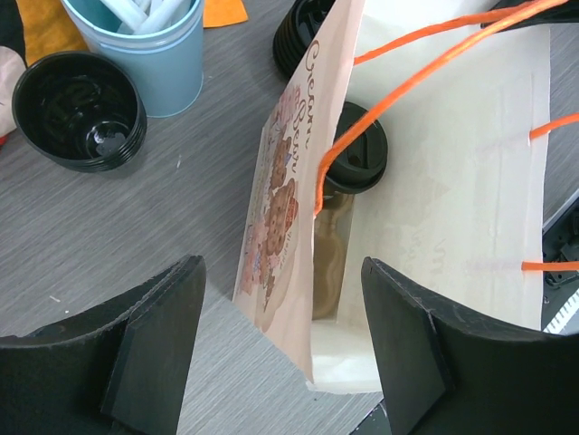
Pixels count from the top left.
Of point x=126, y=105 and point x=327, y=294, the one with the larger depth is point x=327, y=294.
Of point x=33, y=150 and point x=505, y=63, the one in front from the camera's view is point x=505, y=63.
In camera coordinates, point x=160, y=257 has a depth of 38.8 centimeters.
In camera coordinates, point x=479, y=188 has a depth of 22.9 centimeters.
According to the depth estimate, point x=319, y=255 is 39.6 centimeters from the camera.
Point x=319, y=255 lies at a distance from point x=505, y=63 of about 24.5 centimeters.
